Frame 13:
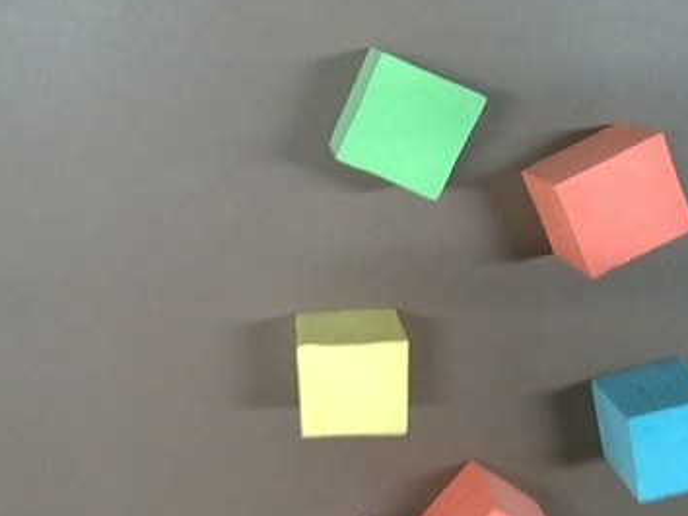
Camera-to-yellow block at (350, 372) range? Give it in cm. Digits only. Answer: 44.2
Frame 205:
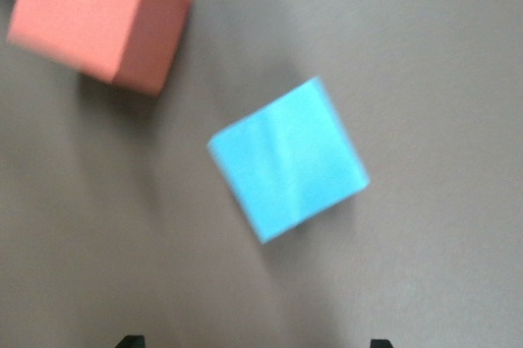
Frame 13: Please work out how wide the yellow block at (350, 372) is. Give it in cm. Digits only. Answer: 6.5
